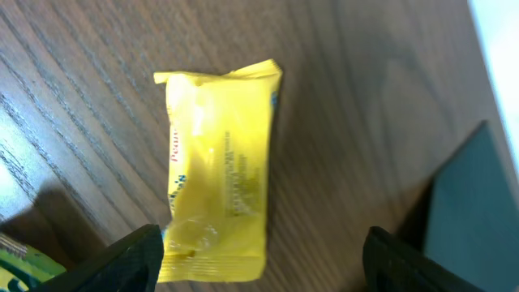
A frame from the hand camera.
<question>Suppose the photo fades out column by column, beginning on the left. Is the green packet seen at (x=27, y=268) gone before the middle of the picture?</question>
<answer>Yes.</answer>
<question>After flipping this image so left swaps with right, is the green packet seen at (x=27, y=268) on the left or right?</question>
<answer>Right.</answer>
